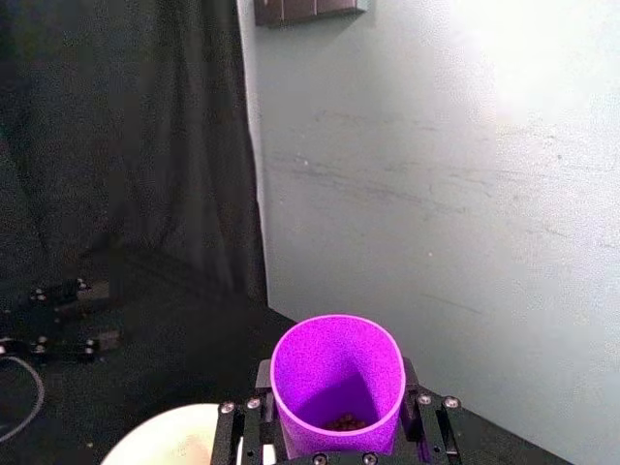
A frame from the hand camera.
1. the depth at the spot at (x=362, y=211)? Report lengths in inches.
I'd estimate 31.8 inches.
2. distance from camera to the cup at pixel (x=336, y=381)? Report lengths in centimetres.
The depth is 16.9 centimetres.
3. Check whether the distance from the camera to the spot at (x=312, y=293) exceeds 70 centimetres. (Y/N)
Y.
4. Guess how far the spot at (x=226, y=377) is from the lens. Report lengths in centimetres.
Maybe 48.9 centimetres.
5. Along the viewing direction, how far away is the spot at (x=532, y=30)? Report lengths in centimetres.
Its depth is about 53.1 centimetres.
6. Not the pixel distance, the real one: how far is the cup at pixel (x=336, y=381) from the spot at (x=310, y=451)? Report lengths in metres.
I get 0.040 metres.
